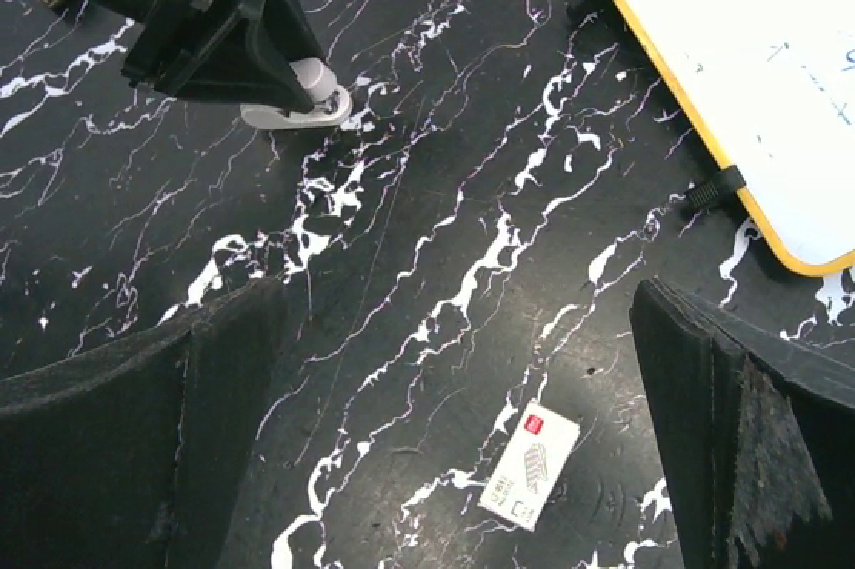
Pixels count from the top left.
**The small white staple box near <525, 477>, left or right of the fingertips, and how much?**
About 2.5 centimeters right, I think.

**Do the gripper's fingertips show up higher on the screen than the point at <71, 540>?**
Yes.

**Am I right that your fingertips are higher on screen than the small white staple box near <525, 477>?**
Yes.

